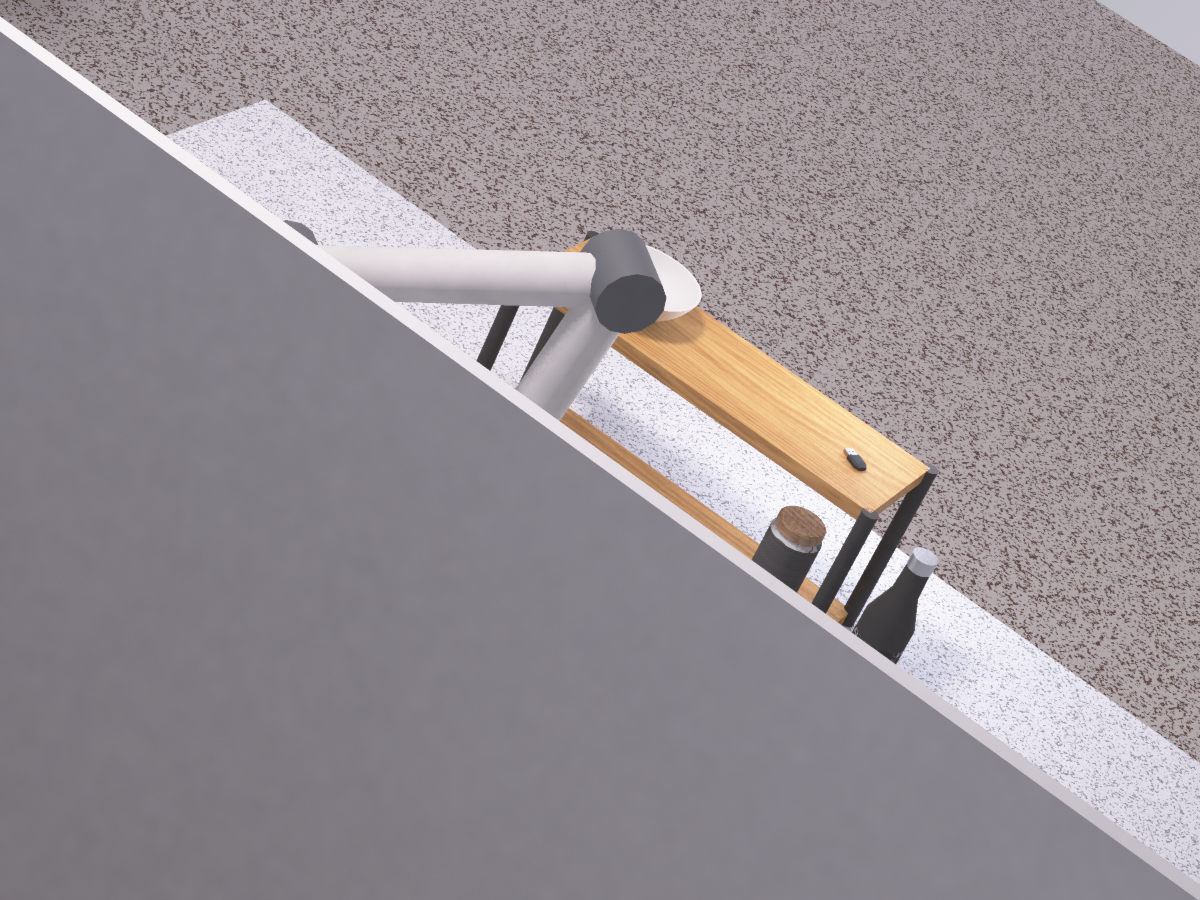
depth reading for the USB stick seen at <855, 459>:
3.50 m.
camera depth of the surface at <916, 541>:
5.41 m.
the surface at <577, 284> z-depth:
3.37 m.
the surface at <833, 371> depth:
5.77 m.
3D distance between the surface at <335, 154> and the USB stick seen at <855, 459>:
0.96 m.
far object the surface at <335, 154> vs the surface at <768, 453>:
The surface at <335, 154>.
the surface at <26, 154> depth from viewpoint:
2.92 m.
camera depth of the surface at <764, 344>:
5.75 m.
